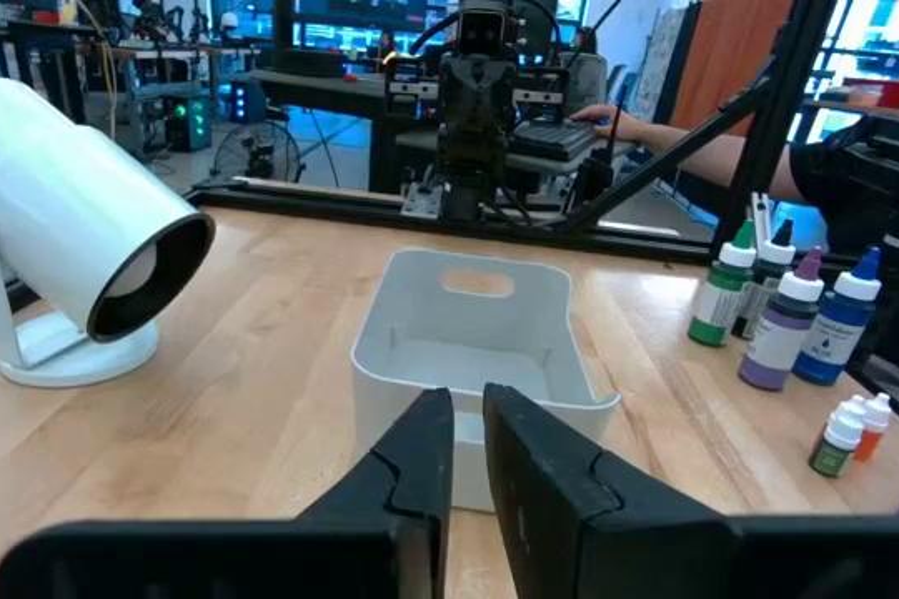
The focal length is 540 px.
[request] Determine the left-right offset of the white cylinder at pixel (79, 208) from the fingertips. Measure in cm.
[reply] 20.8 left
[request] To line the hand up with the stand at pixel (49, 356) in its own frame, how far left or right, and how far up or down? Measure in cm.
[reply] 26.4 left, 10.5 down
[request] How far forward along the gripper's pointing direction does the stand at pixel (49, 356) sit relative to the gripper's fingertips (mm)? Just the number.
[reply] 240
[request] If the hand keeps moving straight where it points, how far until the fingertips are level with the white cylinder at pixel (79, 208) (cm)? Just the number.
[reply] 21.8
